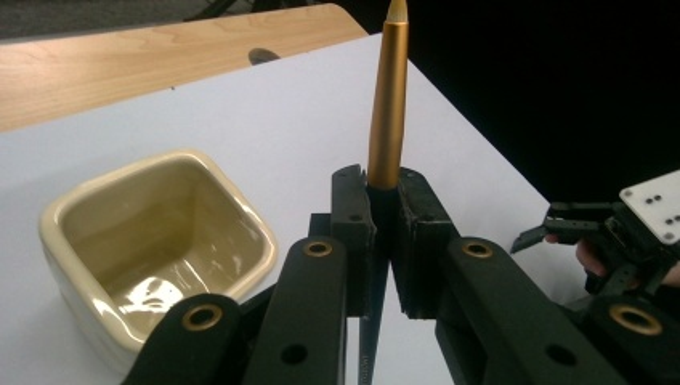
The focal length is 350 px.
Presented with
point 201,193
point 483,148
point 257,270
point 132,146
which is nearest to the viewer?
point 257,270

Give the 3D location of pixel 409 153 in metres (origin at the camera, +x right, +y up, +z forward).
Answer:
(0.094, 0.051, 0.459)

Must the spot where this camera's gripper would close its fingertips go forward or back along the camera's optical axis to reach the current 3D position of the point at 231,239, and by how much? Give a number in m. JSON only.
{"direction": "forward", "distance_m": 0.087}

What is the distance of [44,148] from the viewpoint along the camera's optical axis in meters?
0.252

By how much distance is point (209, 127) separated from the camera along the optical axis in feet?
1.084

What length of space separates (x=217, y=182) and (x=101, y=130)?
16.7cm

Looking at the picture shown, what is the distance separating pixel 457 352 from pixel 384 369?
0.245 meters

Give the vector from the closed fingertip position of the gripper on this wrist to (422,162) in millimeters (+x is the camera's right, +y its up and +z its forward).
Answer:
(101, 45, 347)

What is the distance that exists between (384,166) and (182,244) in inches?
7.86

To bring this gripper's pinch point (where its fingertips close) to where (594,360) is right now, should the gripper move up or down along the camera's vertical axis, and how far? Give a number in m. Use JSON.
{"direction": "down", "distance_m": 0.016}

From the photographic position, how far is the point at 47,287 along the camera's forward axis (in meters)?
0.212

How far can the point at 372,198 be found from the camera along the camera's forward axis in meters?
0.096

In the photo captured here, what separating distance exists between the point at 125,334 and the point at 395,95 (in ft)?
0.429

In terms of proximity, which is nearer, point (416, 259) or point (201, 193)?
point (416, 259)

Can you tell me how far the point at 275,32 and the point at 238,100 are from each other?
0.181 m

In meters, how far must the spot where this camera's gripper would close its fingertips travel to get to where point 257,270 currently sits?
0.079

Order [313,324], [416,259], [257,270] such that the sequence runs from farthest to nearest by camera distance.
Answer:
[257,270], [416,259], [313,324]

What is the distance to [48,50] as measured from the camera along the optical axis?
31.5cm

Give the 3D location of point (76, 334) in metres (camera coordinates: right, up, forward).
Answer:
(-0.158, -0.086, 0.207)

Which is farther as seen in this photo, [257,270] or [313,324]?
[257,270]

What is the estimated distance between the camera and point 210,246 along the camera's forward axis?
0.229 meters

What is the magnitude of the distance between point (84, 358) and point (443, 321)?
0.225 m

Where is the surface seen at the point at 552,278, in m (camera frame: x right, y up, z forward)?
(0.285, -0.115, 0.459)

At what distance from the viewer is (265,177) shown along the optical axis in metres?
0.331

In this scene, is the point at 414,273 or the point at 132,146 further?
the point at 132,146

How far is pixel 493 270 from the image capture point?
0.066 metres

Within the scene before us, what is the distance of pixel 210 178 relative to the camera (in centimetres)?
18.4
